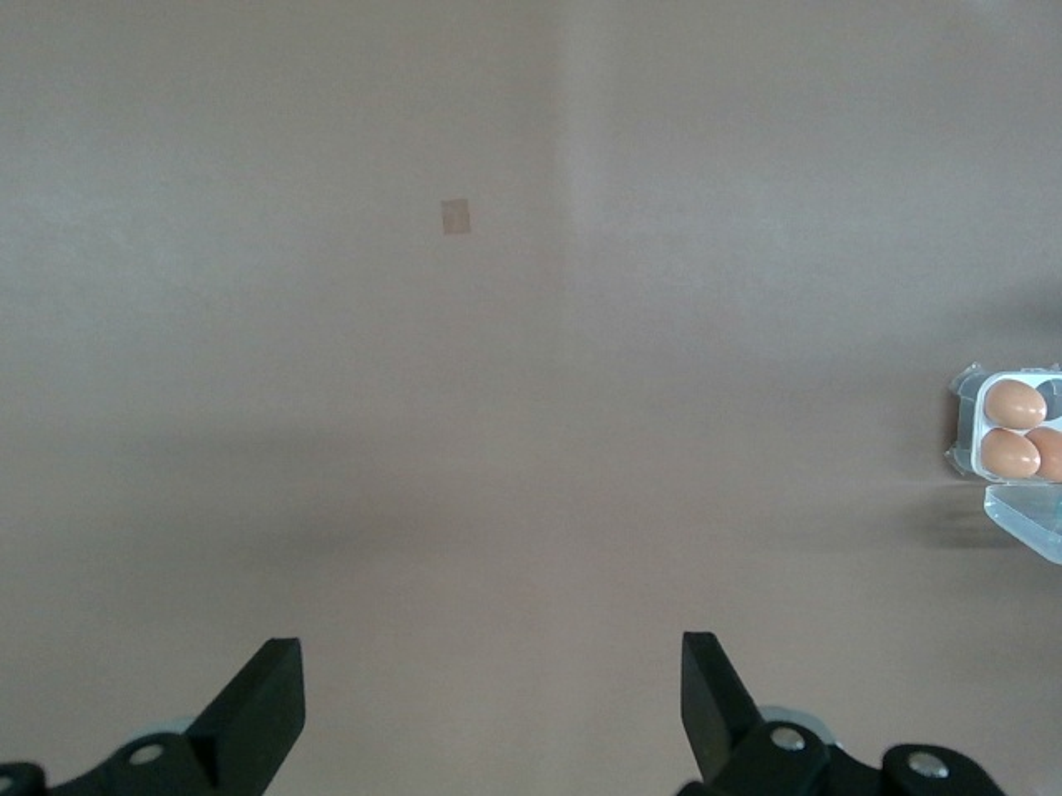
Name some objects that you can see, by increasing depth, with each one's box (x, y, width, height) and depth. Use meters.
1. brown egg: [984, 380, 63, 50], 0.564 m
2. brown egg: [981, 428, 59, 51], 0.571 m
3. clear plastic egg carton: [946, 363, 116, 201], 0.572 m

